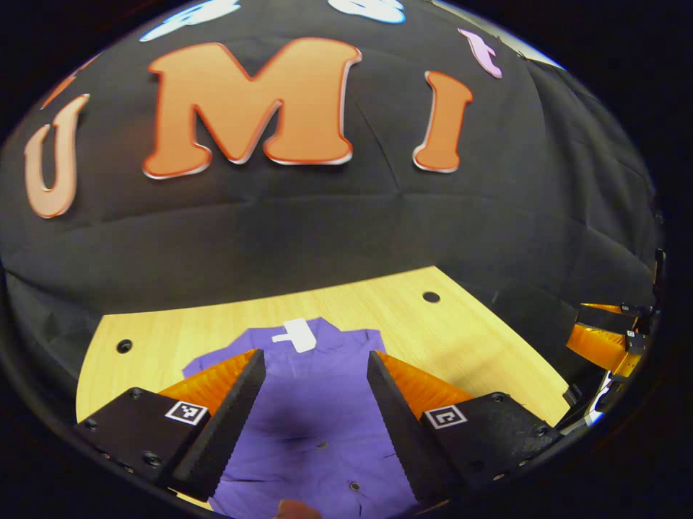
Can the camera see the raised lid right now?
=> no
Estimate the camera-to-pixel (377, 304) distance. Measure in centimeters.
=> around 63.7 cm
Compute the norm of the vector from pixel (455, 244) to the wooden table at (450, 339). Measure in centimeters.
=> around 37.3 cm
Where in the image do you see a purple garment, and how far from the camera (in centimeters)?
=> (309, 404), 35.1 cm
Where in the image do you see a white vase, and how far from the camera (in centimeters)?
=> I can't find the white vase in this picture.
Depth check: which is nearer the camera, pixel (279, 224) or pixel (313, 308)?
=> pixel (279, 224)
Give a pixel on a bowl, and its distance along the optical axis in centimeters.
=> The camera can't see the bowl from here.
